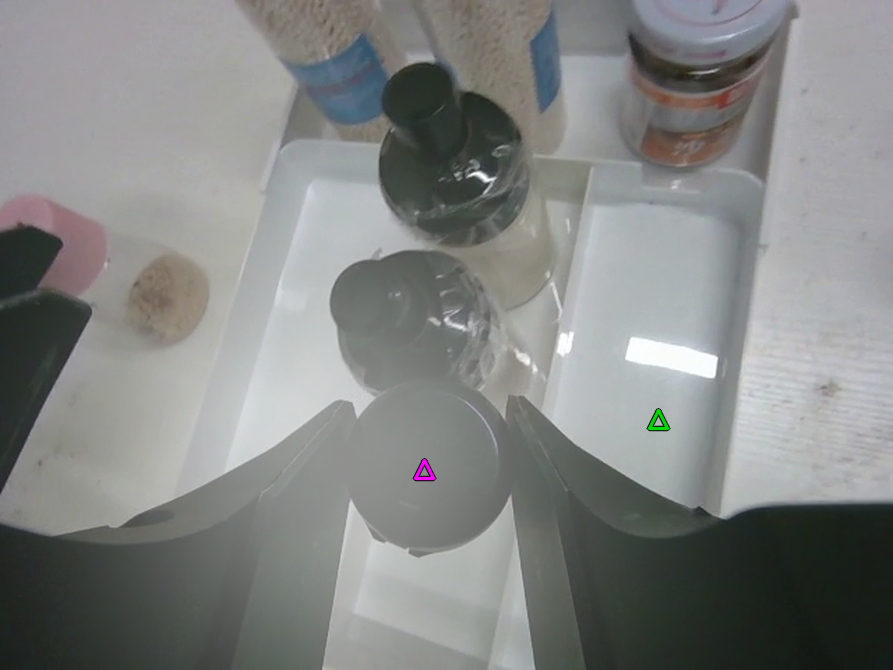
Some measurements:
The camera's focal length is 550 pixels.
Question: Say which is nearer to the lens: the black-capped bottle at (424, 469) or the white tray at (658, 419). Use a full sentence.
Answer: Depth-wise, of the black-capped bottle at (424, 469) and the white tray at (658, 419), the nearer is the black-capped bottle.

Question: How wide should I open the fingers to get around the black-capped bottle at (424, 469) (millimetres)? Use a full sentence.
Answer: For the black-capped bottle at (424, 469), the width is 38 millimeters.

